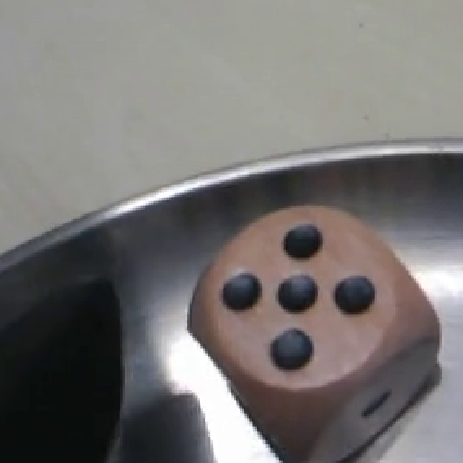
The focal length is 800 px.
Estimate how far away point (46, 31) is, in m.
0.20
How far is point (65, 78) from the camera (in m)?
0.19
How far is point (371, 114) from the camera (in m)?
0.17
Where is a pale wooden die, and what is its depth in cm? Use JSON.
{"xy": [325, 364], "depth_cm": 10.5}
